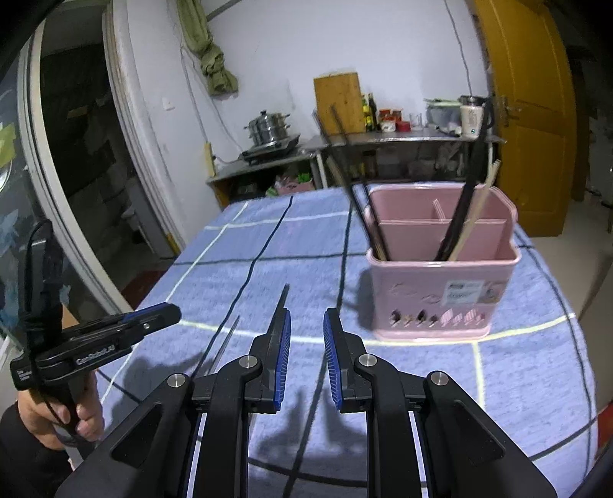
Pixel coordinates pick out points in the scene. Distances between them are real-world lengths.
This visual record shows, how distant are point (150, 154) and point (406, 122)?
154.2 centimetres

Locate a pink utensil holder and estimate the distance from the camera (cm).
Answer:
(440,268), 16.7 cm

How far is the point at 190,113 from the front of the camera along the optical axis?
117.2 cm

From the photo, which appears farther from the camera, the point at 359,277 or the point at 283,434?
the point at 359,277

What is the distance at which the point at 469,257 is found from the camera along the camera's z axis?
19.8 centimetres

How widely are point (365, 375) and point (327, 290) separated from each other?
10.05 inches

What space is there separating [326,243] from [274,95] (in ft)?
4.99

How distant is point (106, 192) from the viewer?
2.27 metres

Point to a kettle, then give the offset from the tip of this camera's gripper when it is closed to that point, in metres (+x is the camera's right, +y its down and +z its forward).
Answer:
[471, 116], offset (0.855, -0.760, 0.686)

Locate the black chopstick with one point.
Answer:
[281,302]

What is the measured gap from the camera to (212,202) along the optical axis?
4.780 feet

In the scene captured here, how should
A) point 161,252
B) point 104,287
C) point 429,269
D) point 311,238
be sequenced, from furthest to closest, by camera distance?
point 161,252, point 104,287, point 311,238, point 429,269

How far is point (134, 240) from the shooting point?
2756 millimetres

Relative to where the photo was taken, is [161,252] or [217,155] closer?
[217,155]

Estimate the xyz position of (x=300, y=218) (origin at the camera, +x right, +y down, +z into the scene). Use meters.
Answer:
(-0.009, -0.087, 0.523)

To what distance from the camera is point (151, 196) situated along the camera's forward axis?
3.887 ft

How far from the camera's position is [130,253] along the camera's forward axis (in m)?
2.58

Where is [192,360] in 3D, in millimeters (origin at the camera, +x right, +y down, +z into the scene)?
(-152, 140, 273)

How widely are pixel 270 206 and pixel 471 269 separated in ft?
1.78

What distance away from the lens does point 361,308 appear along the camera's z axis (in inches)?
11.24
